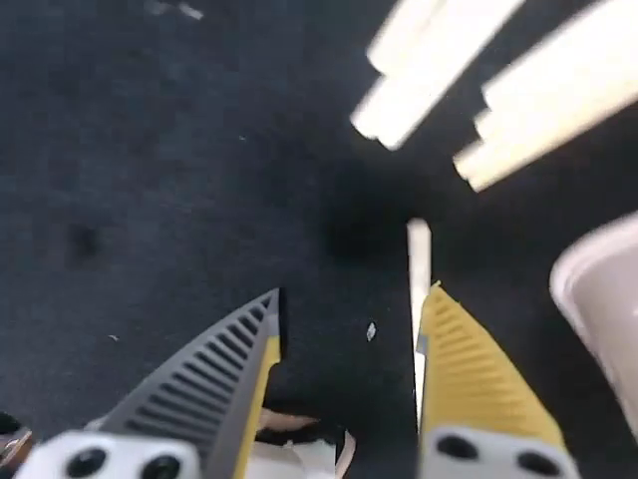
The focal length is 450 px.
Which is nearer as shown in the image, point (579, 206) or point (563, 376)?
point (579, 206)

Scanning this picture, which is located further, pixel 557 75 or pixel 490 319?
pixel 490 319

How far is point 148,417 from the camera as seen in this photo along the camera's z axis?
0.083 meters

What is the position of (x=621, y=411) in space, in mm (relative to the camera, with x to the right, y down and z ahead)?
(131, 74, 189)

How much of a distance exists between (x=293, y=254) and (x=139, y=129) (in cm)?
5.8

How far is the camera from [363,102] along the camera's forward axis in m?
0.113

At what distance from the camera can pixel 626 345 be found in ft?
0.379

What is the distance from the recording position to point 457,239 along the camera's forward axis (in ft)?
0.451

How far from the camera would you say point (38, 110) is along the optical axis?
120mm

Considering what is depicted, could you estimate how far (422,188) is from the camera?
0.127 meters

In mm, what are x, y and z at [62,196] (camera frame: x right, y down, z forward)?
(-73, -11, 136)

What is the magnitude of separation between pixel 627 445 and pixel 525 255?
0.138m

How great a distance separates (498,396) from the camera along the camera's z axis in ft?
0.292

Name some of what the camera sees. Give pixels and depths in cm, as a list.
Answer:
- loose chopstick (418,261): 14.4 cm

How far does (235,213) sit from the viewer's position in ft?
0.446

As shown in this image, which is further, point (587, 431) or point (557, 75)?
point (587, 431)

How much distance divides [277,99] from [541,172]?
7.3 centimetres
